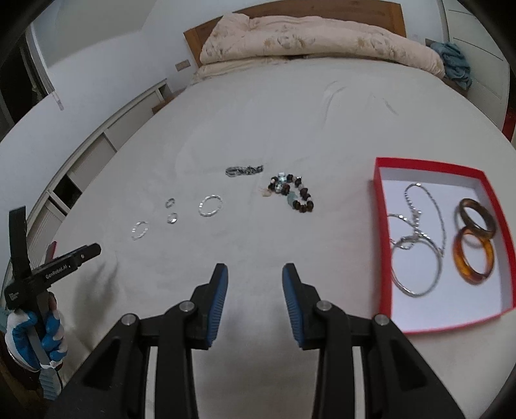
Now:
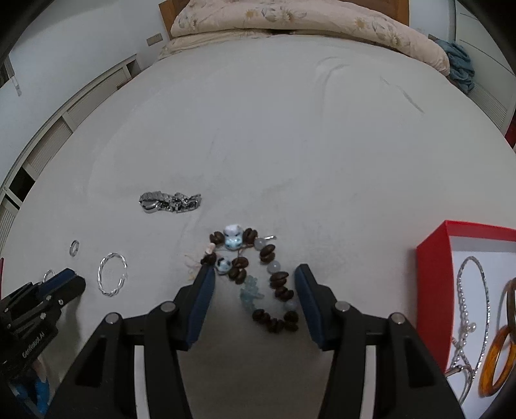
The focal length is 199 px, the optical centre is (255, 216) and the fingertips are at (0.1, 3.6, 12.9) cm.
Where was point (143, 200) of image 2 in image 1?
[228, 171]
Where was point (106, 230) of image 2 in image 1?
[201, 188]
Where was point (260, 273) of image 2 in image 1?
[295, 191]
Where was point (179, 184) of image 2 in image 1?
[248, 162]
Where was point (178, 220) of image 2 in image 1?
[251, 177]
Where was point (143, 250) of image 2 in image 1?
[233, 191]
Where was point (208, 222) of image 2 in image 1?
[269, 175]
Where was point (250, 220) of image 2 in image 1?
[289, 172]
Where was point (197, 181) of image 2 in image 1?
[259, 160]
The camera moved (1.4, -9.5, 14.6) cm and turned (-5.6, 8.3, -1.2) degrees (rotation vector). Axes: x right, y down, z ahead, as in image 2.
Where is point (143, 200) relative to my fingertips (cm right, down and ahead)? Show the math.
Same point in image 1: (228, 171)
Lens distortion: too large to triangulate
Depth: about 16.8 cm
Right of the camera: about -10.7 cm
Down from the camera: about -1.5 cm
Offset = (right, down, depth) - fingertips = (-10.7, -1.5, 16.8) - (0.1, 3.6, 12.9) = (-10.8, -5.1, 3.9) cm
Between the fingers? no
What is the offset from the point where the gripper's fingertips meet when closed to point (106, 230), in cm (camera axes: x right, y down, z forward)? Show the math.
Same point in image 1: (201, 188)
Lens distortion: too large to triangulate
Depth: about 15.7 cm
Right of the camera: about -15.0 cm
Down from the camera: about 1.4 cm
Offset = (right, down, depth) - fingertips = (-15.0, 1.4, 15.7) - (0.1, 3.6, 12.9) = (-15.1, -2.2, 2.8) cm
Between the fingers? no
